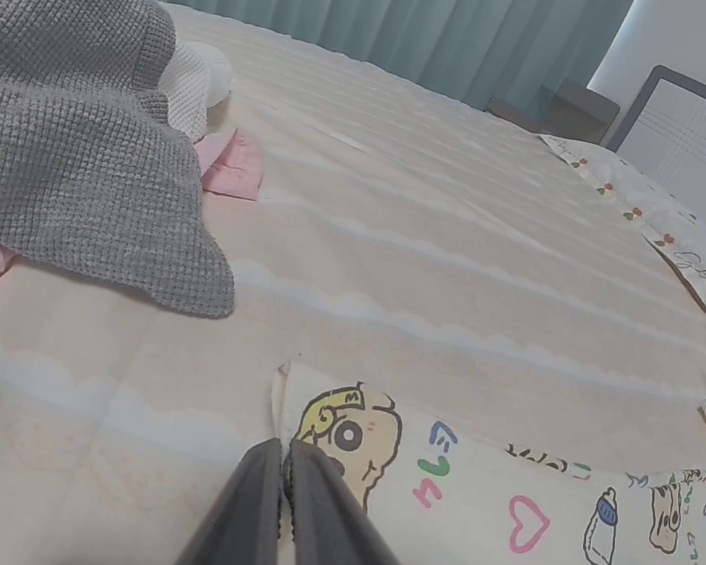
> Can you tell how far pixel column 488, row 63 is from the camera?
128.4cm
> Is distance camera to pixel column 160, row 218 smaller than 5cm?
No
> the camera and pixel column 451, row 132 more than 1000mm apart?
No
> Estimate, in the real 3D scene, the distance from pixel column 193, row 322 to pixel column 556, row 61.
174.6cm
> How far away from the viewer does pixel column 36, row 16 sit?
8.7cm
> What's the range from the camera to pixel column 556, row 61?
131.7cm
